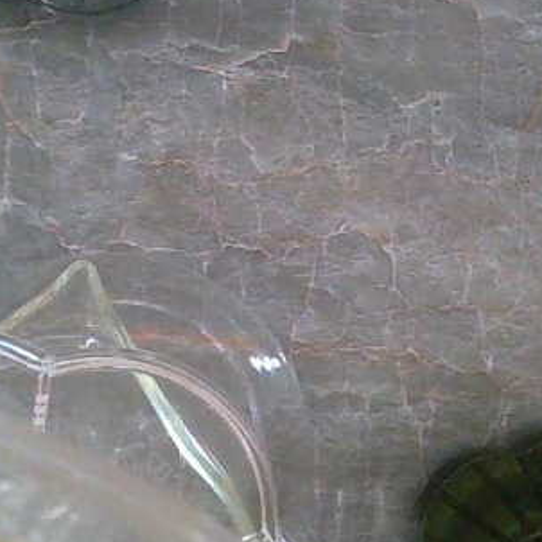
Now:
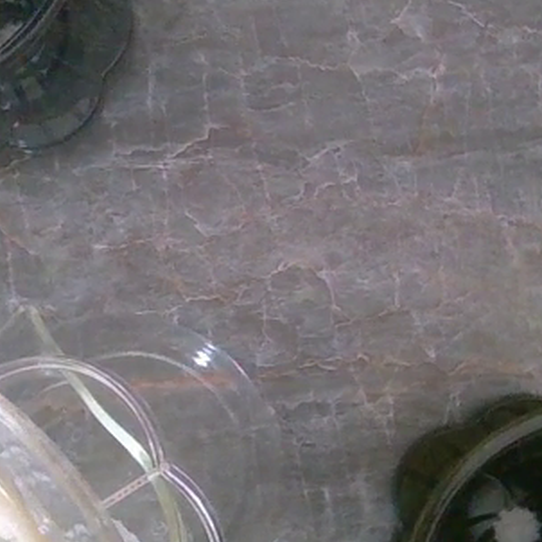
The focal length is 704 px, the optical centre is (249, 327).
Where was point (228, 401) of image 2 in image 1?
[247, 372]
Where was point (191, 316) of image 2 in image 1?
[224, 266]
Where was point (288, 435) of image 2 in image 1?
[310, 425]
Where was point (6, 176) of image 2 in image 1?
[20, 39]
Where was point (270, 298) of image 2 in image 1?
[322, 264]
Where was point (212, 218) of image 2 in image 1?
[272, 151]
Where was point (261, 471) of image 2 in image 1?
[271, 460]
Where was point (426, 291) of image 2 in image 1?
[499, 292]
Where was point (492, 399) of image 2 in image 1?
out of view
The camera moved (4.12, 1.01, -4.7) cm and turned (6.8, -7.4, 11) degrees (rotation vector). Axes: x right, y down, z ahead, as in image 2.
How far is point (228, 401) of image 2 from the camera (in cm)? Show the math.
In image 1: (247, 372)
Lens distortion: small
With the camera's turn undone = (247, 372) rotated by (-6.8, 7.4, -11) degrees = (356, 448)
Shift in x = 356 - 228 = 128 px
Pixels from centre = 356 - 249 = 107 px
Depth = (focal length · move right - pixels from centre · move ahead) / shift = (704 · 4.12 - 107 · (-4.7)) / 128 = (2900.48 - (-502.9)) / 128 = 3403.38 / 128 = 26.6 cm
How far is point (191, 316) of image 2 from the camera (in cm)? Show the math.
In image 1: (224, 266)
Lens distortion: small
With the camera's turn undone = (224, 266) rotated by (-6.8, 7.4, -11) degrees = (311, 346)
Shift in x = 311 - 191 = 120 px
Pixels from centre = 311 - 249 = 62 px
Depth = (focal length · move right - pixels from centre · move ahead) / shift = (704 · 4.12 - 62 · (-4.7)) / 120 = (2900.48 - (-291.4)) / 120 = 3191.88 / 120 = 26.6 cm
